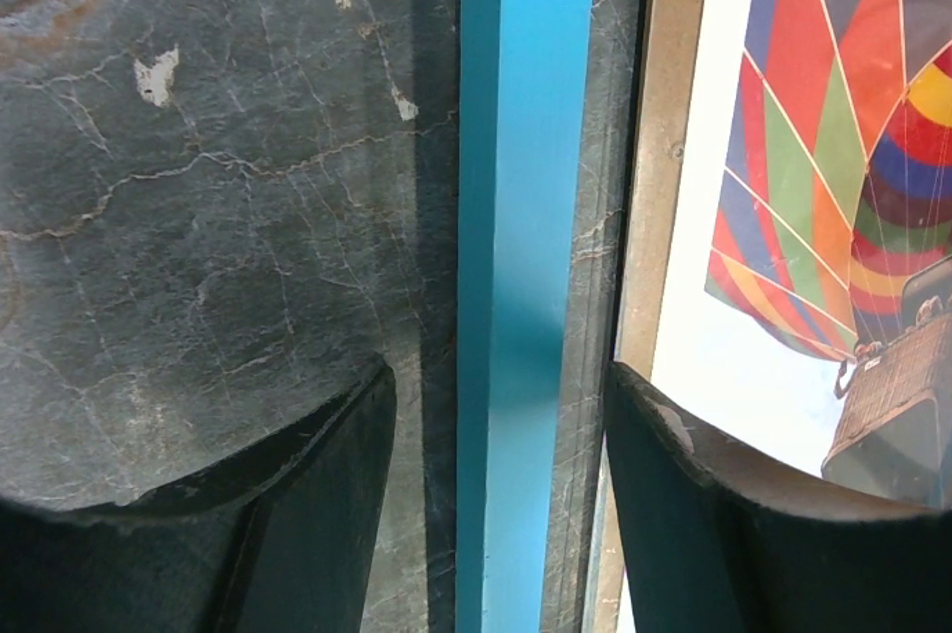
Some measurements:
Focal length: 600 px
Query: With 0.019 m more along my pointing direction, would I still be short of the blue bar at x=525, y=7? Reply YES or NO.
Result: YES
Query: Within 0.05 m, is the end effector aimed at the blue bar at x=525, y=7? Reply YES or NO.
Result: NO
